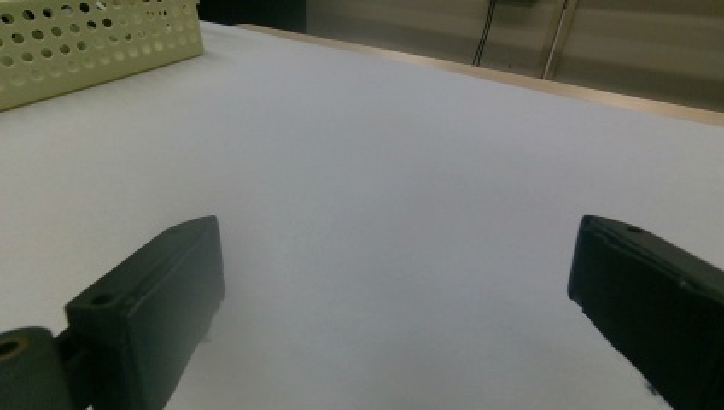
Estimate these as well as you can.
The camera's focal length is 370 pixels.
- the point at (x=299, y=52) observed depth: 471 mm
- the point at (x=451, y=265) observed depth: 187 mm
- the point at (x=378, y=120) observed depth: 316 mm
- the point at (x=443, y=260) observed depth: 190 mm
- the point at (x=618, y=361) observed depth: 148 mm
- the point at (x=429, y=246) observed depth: 197 mm
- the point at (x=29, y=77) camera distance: 331 mm
